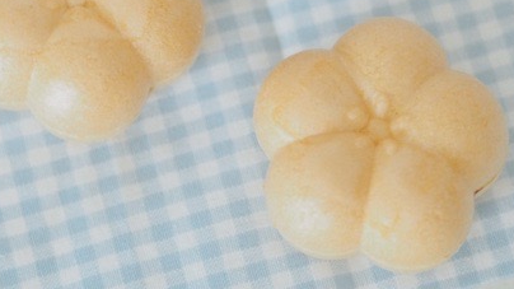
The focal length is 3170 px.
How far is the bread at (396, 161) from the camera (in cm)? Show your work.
Edge pixels: (255, 136), (508, 136)
Physical size ≈ 4.8 cm
Size in the image = 508 − 255 = 253 px
Depth = focal length × physical size / size in the image = 3170 × 4.8 / 253 = 60.1 cm
